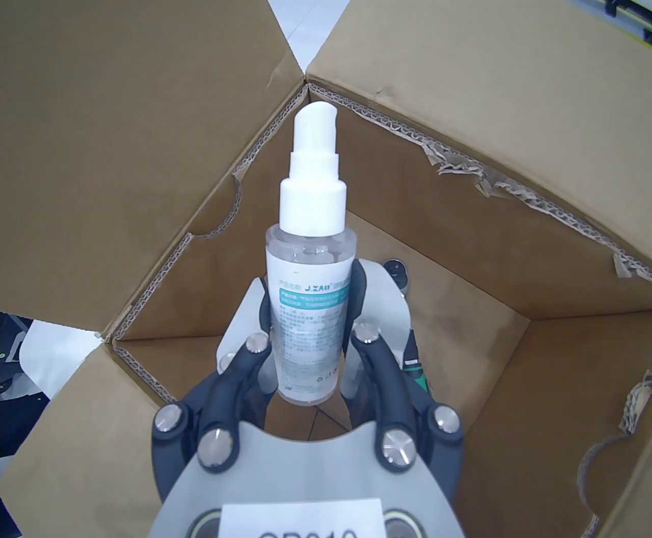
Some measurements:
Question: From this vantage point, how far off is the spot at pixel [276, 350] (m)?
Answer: about 0.118 m

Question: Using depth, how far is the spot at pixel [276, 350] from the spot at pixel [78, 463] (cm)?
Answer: about 14.1 cm

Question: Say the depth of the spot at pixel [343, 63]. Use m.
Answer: about 0.173 m

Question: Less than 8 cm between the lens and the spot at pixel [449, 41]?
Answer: no

